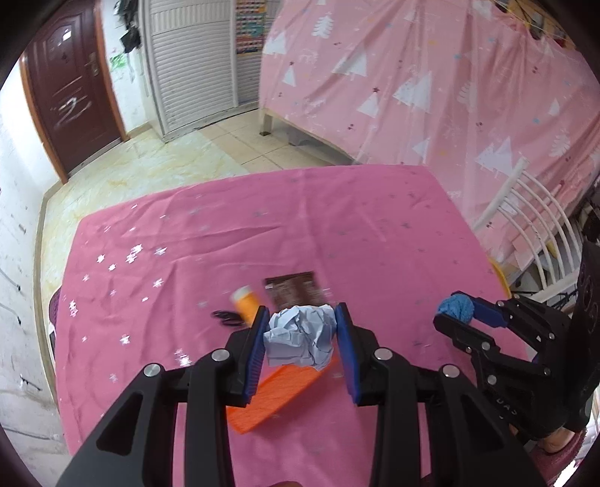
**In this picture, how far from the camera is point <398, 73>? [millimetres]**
787 millimetres

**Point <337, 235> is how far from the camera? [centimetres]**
24.7 centimetres

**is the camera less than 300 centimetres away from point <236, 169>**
Yes

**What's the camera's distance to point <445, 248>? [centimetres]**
25.4 centimetres

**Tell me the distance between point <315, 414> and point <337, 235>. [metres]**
0.179 metres

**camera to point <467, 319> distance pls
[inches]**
5.5 inches

